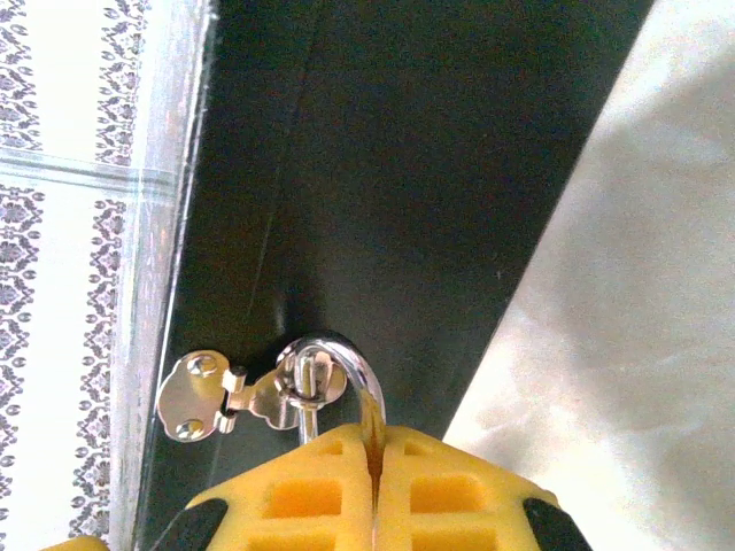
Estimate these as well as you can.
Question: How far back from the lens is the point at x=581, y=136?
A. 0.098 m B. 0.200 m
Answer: A

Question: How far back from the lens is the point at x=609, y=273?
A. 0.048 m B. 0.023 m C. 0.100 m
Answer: C

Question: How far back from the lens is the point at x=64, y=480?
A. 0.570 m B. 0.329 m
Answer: A

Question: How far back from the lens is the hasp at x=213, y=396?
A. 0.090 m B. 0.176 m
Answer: A

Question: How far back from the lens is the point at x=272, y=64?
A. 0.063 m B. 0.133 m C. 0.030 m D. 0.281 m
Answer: A

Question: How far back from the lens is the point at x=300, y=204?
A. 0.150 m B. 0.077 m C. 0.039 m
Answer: B

